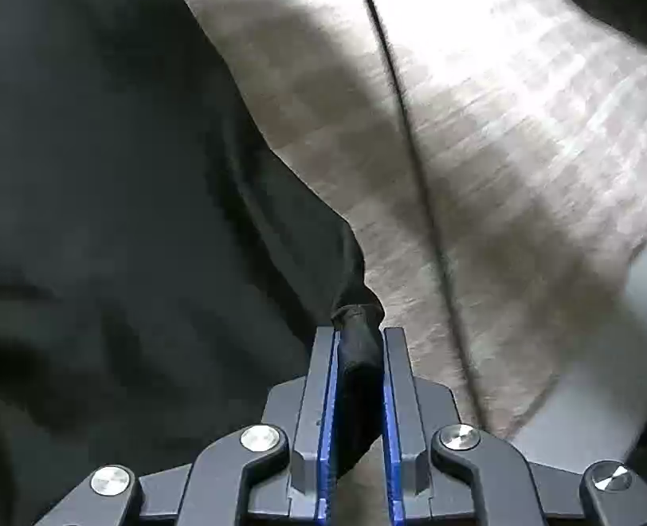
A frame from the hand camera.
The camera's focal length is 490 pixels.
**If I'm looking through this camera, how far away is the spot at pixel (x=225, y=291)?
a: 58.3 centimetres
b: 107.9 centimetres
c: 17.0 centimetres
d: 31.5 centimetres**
c

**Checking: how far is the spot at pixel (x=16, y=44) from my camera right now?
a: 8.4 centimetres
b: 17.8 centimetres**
b

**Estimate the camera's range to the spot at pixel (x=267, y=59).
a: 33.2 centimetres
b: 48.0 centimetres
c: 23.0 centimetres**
c

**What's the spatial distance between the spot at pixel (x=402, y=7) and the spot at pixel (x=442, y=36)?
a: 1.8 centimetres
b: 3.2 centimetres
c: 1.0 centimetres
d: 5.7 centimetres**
b

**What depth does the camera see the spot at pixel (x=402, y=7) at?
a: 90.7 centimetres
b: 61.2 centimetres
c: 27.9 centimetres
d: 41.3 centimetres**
c

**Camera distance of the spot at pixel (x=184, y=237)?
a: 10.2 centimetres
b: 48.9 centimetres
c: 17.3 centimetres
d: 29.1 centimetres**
c

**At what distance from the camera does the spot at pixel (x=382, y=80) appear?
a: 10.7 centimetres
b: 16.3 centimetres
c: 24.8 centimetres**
c

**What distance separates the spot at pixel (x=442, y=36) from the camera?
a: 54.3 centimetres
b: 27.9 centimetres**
b

